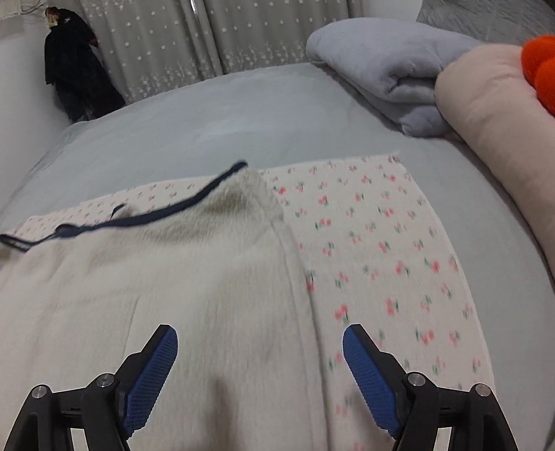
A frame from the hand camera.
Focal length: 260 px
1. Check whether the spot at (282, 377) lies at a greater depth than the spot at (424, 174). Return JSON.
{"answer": false}
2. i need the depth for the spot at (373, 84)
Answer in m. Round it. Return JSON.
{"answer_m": 0.43}
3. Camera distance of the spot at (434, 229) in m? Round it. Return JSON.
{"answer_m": 0.25}
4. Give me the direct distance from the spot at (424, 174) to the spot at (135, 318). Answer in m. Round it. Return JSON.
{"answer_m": 0.41}
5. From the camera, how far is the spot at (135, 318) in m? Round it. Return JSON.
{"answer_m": 0.20}
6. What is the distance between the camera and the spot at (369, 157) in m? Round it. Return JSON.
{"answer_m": 0.37}
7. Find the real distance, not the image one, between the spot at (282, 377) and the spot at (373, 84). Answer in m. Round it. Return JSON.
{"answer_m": 0.51}
